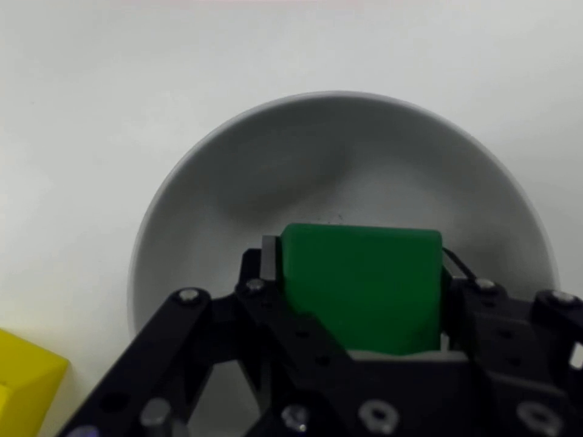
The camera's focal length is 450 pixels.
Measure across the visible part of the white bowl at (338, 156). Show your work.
Actual size ≈ 13.5 cm
Edge pixels: (143, 220), (518, 187)
Size in the image = √((518 - 143)² + (220 - 187)²) = 376 px
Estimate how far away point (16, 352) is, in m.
0.233
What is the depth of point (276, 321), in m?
0.102
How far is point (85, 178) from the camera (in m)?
0.254
